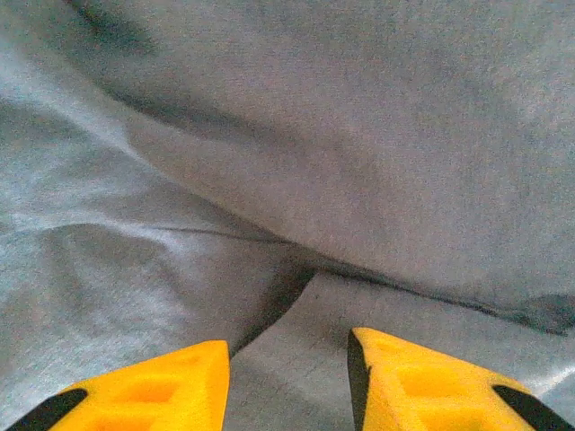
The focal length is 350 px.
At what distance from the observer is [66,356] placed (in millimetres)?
116

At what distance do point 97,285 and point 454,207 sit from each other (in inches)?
4.43

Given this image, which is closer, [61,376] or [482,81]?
[482,81]

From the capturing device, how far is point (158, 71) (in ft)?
0.29

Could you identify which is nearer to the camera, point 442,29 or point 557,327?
point 442,29

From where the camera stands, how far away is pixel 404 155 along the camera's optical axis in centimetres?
10.2

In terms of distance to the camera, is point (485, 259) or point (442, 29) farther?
point (485, 259)

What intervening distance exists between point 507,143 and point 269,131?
70 millimetres

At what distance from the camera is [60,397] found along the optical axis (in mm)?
62

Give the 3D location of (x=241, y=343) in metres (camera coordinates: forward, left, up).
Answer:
(0.119, 0.014, -0.043)

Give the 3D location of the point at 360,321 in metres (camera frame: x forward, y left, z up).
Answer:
(0.112, -0.025, -0.034)

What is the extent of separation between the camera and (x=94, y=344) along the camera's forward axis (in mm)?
115

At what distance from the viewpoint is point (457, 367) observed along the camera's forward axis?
68mm

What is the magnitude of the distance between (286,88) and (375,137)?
28mm

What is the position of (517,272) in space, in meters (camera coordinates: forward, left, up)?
(0.118, -0.079, -0.019)

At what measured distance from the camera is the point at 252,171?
0.329 ft

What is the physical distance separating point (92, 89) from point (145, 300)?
0.06 meters

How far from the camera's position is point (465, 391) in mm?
61

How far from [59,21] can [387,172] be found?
9.3 cm

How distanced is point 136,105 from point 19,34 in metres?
0.03

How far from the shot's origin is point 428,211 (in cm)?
10.8
